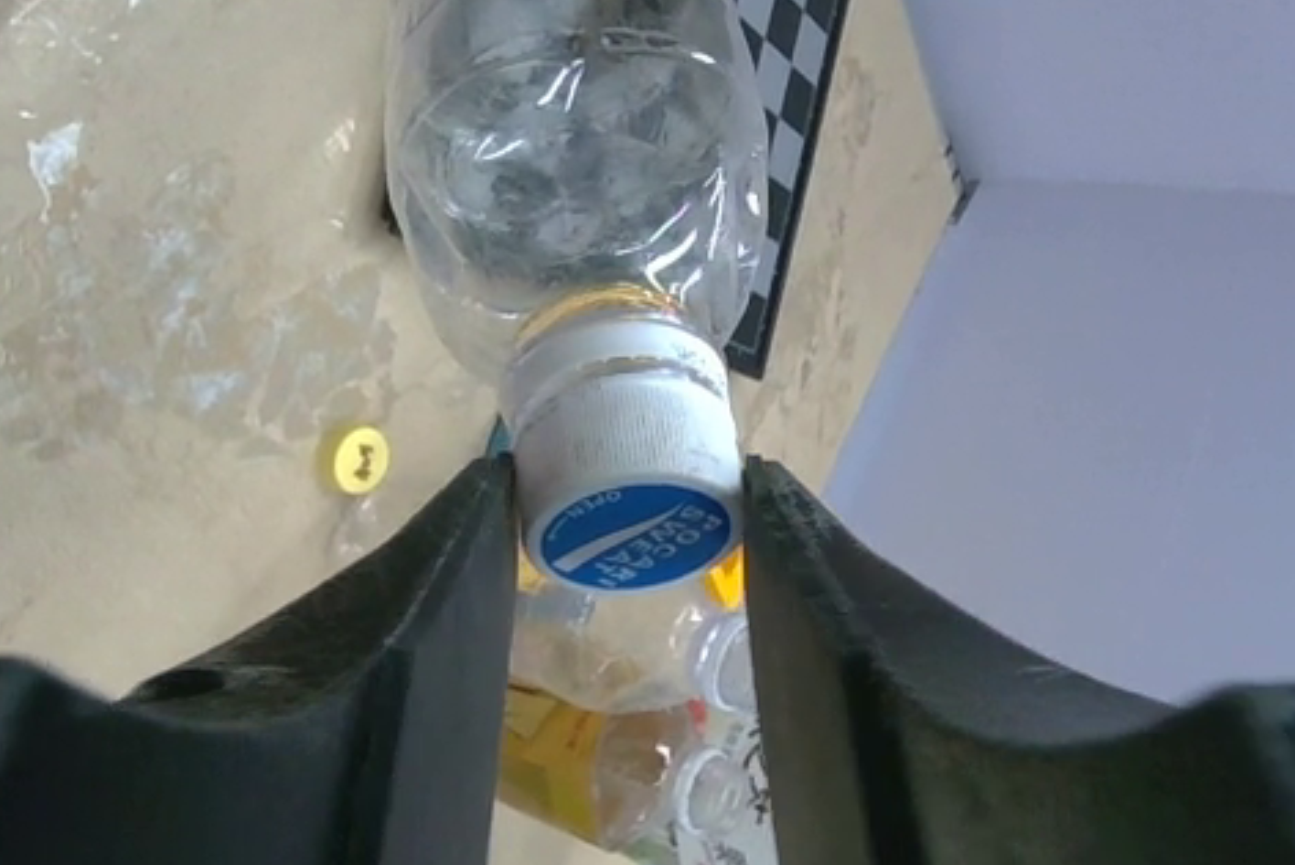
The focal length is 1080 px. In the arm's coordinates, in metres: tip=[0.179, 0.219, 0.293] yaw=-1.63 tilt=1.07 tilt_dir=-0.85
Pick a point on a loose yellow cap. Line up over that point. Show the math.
Loose yellow cap: pixel (363, 462)
Going straight down, the gripper lands at: (628, 484)
Gap right in the image ≈ 0.165 m (as if seen from straight overhead; perspective puts the point's pixel left of the landing spot)
Gap up in the image ≈ -0.092 m (as if seen from straight overhead; perspective puts the point's pixel above the landing spot)
Image right, in the arm's axes = (cos(yaw), sin(yaw)) = (cos(-1.63), sin(-1.63)) = (-0.059, -0.998)
Image up, in the arm's axes = (-sin(yaw), cos(yaw)) = (0.998, -0.059)
Move = gap right * image right + gap up * image up = 0.165 * (-0.059, -0.998) + (-0.092) * (0.998, -0.059) = (-0.102, -0.159) m
New position = tip + move = (0.179, 0.219) + (-0.102, -0.159) = (0.077, 0.060) m
Length of the move = sqrt((-0.102)^2 + (-0.159)^2) = 0.189 m
Lined up before moving (within 0.02 m)? 0.189 >= 0.02, so no
